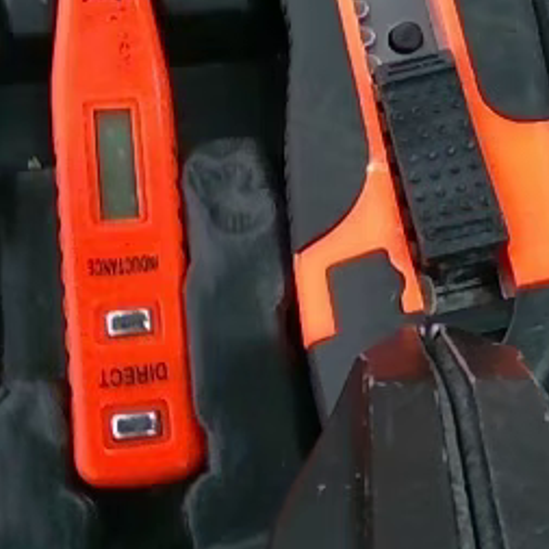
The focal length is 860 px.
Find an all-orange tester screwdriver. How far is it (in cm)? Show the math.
Location: (111, 202)
Edges: (54, 143), (173, 133)
Apparent size = √((173 - 54)² + (143 - 133)²) = 119 px
Actual size ≈ 1.7 cm
Distance from the camera = focal length · actual size / apparent size = 860 · 1.7 / 119 = 12.3 cm
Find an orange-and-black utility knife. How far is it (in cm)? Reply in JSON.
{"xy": [413, 92], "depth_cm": 11.7}
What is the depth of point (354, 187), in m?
0.115
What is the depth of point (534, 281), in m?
0.109
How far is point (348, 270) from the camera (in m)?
0.112
